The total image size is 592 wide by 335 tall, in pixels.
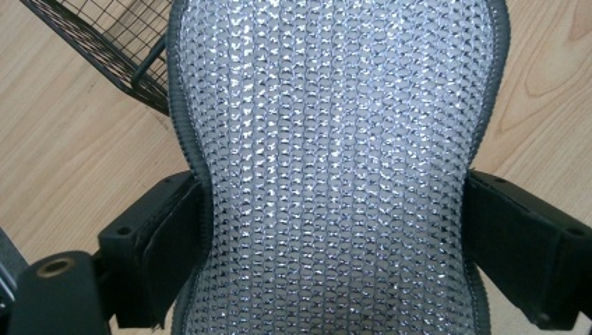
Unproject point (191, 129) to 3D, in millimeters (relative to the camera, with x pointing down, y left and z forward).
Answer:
(-10, 28, 81)

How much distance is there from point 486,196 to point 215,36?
80mm

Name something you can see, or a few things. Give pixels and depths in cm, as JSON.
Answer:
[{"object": "shoe insole", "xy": [335, 161], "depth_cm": 7.9}]

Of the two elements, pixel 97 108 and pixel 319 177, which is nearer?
pixel 319 177

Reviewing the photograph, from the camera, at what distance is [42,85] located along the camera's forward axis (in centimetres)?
26.5

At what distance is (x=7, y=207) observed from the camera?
0.821 feet

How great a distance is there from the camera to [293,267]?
0.082 m

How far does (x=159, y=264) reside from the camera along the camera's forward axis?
0.213 feet

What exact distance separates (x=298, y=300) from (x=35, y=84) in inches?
12.43

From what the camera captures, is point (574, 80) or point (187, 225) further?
point (574, 80)

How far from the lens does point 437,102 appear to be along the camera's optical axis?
77 millimetres

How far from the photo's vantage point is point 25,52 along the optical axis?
275 mm

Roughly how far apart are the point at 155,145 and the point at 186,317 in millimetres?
176

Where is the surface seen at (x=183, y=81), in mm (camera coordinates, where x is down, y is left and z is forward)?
(-22, 29, 79)

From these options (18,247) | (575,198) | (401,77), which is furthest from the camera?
(18,247)

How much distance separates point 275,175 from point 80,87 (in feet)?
0.857

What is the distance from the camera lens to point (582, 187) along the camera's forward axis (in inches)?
6.71

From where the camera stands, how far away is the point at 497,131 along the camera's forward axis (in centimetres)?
18.5
